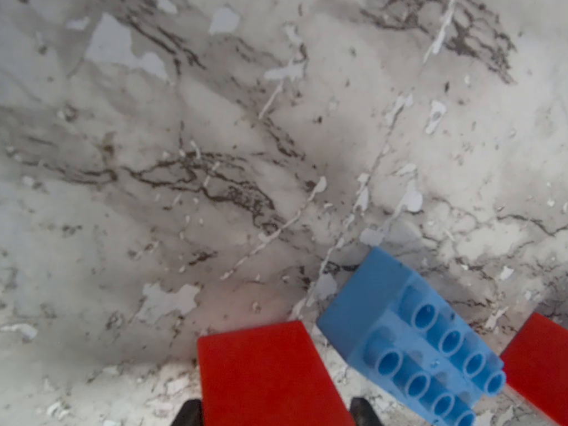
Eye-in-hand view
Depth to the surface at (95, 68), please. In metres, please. 0.080 m
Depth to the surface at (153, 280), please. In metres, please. 0.100 m
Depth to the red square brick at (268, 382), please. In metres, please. 0.091 m
